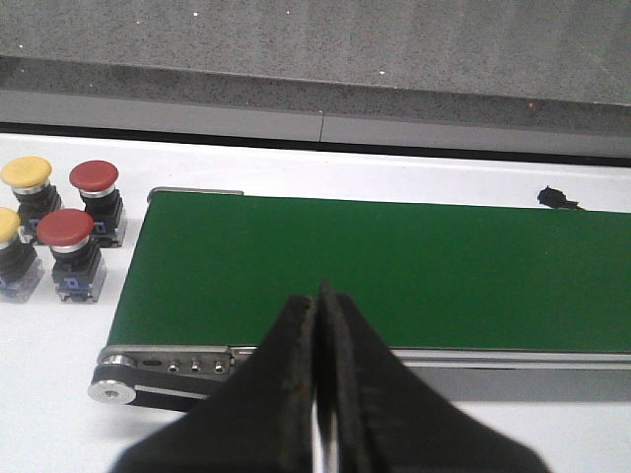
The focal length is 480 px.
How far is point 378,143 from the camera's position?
0.612 meters

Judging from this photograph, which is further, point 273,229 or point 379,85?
point 379,85

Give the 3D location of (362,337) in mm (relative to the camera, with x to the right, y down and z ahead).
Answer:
(9, 22, 90)

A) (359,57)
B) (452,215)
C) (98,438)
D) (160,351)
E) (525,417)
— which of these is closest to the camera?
(160,351)

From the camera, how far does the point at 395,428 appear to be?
0.060 metres

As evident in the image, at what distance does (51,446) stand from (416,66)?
20.48 inches

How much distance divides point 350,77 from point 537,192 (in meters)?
0.264

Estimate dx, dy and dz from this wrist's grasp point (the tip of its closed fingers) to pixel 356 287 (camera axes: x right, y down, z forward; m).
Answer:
(0.031, 0.020, 0.247)

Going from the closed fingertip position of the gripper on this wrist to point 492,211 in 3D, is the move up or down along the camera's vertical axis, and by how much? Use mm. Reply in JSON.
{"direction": "up", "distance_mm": 38}

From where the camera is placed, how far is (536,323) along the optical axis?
0.356 m

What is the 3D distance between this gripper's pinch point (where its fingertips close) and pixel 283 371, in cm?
4.0

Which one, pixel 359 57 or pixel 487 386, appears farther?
pixel 359 57

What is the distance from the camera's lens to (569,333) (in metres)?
0.353

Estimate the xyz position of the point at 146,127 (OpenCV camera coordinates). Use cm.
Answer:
(-20.0, -10.5, 57.6)

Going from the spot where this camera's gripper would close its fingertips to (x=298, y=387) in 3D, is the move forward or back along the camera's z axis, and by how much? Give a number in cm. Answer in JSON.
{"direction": "back", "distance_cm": 4.4}

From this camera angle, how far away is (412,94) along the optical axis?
55.2cm

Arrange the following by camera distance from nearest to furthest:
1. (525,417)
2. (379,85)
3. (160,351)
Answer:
(160,351) → (525,417) → (379,85)

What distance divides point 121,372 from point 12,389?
116mm

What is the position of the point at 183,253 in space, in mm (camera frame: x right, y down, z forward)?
(-100, 28, 369)

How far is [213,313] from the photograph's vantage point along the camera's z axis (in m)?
0.333

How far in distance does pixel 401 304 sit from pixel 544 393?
145mm

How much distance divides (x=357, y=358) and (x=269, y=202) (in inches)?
13.55

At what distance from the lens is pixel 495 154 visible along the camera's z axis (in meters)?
0.633

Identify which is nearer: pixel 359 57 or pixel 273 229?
pixel 273 229

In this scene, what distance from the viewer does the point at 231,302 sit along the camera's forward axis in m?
0.342

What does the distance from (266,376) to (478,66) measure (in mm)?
608

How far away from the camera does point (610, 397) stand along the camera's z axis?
393 millimetres
